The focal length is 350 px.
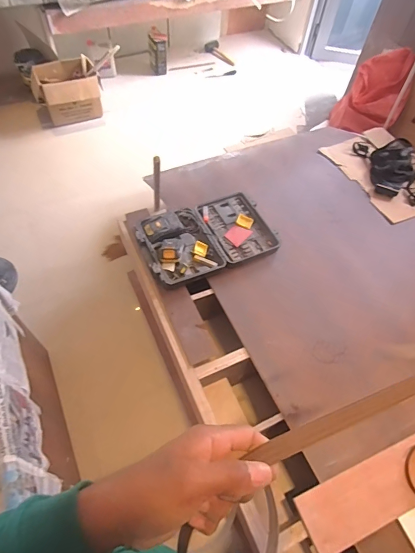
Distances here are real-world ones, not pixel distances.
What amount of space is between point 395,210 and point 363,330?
1.967 feet

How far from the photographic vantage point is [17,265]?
5.836ft

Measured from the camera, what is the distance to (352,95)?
2200 millimetres

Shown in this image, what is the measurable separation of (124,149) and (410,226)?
160.3 centimetres

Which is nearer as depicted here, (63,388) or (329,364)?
(329,364)

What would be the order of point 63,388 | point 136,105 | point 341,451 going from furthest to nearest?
point 136,105
point 63,388
point 341,451

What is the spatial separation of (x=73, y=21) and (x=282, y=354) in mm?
2332

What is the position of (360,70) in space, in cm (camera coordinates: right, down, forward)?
(96.9, -130.0, 223.3)

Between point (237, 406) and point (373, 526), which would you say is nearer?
point (373, 526)

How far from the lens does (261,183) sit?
178.4 cm

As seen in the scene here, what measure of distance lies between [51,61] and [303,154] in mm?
1709

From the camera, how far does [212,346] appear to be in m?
1.265

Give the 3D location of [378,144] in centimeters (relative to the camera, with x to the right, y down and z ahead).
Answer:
(90.7, -70.2, 187.5)

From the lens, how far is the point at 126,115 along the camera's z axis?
252.6 cm

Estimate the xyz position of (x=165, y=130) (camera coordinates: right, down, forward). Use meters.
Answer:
(-0.303, -1.053, 2.543)

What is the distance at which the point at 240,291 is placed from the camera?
1358 mm

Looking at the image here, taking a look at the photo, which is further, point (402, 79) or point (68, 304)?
point (402, 79)

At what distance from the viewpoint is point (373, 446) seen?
1106mm

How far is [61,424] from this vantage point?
1328 mm

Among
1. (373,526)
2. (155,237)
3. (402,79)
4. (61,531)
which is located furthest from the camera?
(402,79)

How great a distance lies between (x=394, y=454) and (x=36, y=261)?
1730 mm

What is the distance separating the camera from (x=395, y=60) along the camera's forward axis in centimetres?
204.2

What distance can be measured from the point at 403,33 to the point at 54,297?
8.176 ft
